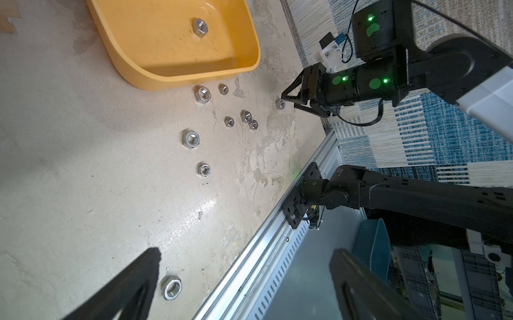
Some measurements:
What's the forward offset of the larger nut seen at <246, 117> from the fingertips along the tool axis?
Approx. 30.8 centimetres.

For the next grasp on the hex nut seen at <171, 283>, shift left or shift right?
Should be left.

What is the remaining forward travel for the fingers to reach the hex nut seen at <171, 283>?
Still 8.4 centimetres.

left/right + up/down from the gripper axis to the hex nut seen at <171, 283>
Go 10.6 centimetres to the left and 17.4 centimetres down.

